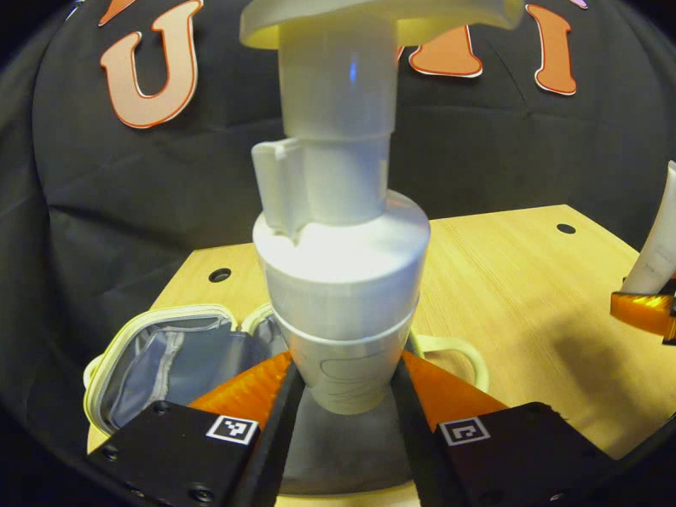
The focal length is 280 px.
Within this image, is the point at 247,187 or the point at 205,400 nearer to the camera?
the point at 205,400

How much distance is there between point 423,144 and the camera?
51.8cm

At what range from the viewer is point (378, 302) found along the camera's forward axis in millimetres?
72

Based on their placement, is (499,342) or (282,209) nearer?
(282,209)

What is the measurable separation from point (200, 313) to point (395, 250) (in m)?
0.414

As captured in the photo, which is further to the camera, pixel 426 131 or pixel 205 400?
pixel 426 131

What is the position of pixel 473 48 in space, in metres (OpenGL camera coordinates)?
(0.272, 0.469, -0.349)

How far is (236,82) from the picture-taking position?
0.385m

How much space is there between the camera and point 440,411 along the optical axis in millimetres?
82

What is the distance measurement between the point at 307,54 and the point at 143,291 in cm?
90.8

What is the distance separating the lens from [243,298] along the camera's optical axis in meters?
0.516

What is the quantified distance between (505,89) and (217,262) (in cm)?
85.0

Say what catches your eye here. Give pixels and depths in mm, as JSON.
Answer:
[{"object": "tabletop", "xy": [528, 304], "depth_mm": 376}, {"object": "open case", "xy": [170, 359], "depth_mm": 336}, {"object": "white pump bottle", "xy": [341, 252], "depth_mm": 68}]

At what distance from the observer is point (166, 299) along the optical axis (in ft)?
1.743

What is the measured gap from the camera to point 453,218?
0.661 meters

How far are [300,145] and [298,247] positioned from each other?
0.030 m

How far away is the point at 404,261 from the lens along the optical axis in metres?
0.068

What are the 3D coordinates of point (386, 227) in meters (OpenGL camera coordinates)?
(0.013, 0.008, -0.073)
